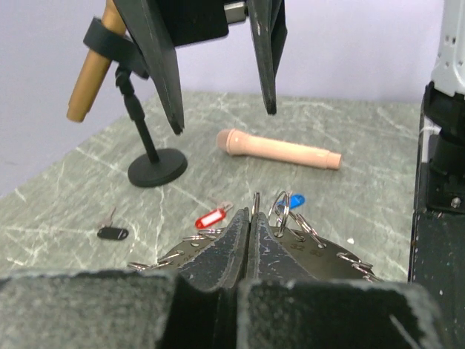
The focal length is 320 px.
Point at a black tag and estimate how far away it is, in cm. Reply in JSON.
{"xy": [108, 233], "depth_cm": 48.2}
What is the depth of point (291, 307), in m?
0.032
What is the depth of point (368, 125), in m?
0.648
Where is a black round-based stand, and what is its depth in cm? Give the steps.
Location: (150, 174)
Edge pixels: (128, 177), (185, 158)
Apparent span = √((185 − 128)² + (177 − 158)²) = 60 px
Physical span ≈ 10.8 cm
Distance = focal length × physical span ÷ apparent span = 320 × 10.8 ÷ 60 = 57.6 cm
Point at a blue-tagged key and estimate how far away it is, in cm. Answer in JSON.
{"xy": [298, 200], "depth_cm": 49.3}
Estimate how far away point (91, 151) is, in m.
0.700
